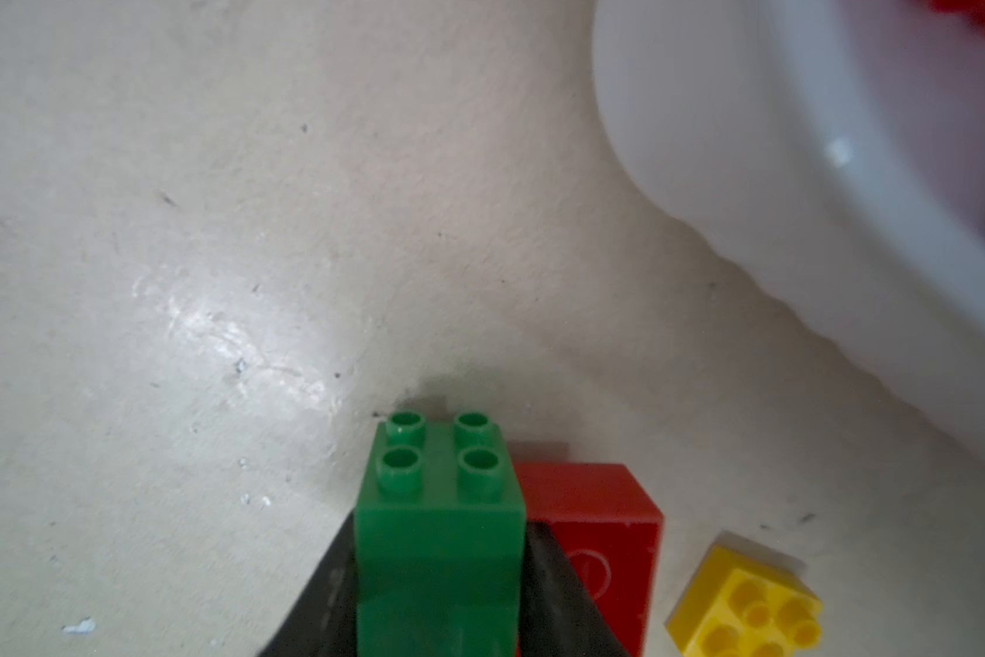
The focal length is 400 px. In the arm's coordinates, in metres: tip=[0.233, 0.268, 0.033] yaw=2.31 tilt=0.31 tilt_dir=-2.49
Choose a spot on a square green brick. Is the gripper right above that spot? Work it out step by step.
Square green brick: at (439, 506)
Where the gripper would land: (438, 534)
Error right in the image: about 0.001 m
Error up in the image: about 0.017 m
Image right, in the arm's axes = (cos(yaw), sin(yaw)) = (cos(2.31), sin(2.31)) = (-0.674, 0.739)
Image up, in the arm's axes = (-sin(yaw), cos(yaw)) = (-0.739, -0.674)
Move = error right * image right + error up * image up = 0.001 * (-0.674, 0.739) + 0.017 * (-0.739, -0.674) = (-0.013, -0.011) m
Target = tip + move = (0.233, 0.268) + (-0.013, -0.011) = (0.220, 0.257) m
Length of the move = sqrt((-0.013)^2 + (-0.011)^2) = 0.017 m
Lined up (within 0.02 m)? 0.017 < 0.02, so yes
